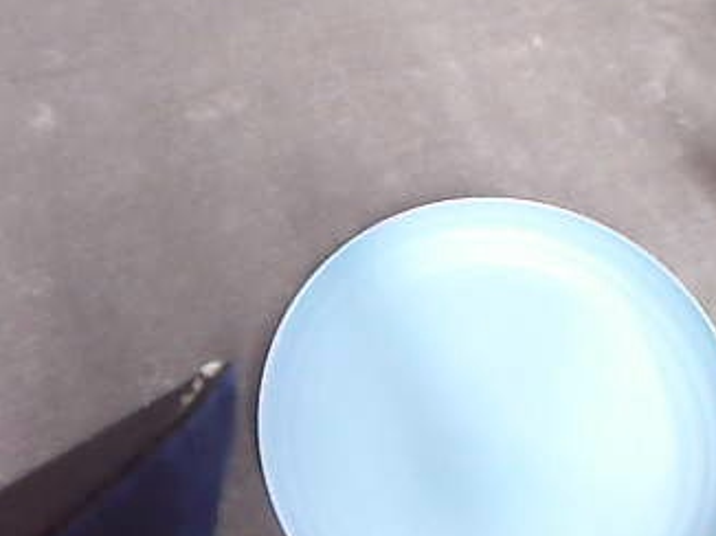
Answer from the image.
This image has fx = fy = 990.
Input: How far do you have to raise or lower the gripper, in its own frame, to point straight at the plate at pixel x=506, y=429? In inches, please.
Output: 6.7 down
